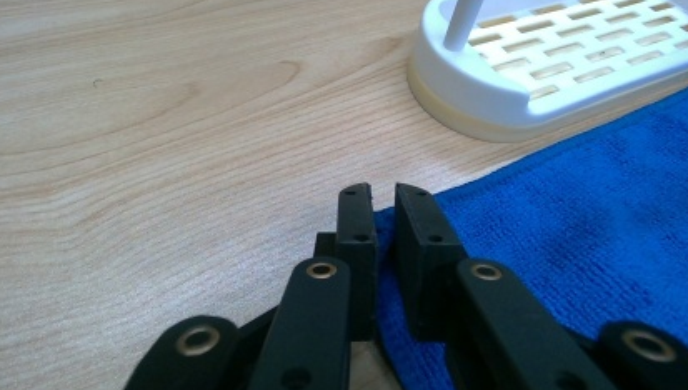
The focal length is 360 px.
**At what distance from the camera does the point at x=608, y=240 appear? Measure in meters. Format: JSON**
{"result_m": 0.100}

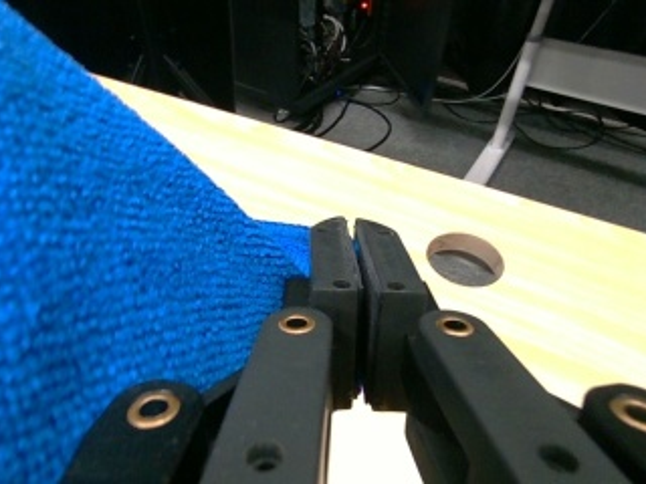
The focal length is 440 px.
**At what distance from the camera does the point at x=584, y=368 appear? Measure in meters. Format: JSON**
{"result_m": 0.233}

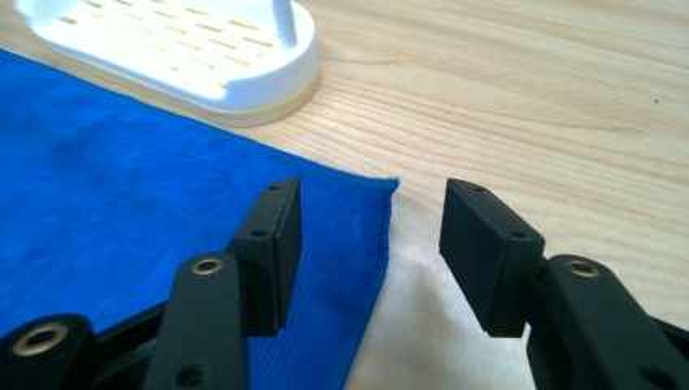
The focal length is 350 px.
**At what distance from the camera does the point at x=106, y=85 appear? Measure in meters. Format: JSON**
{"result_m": 0.177}

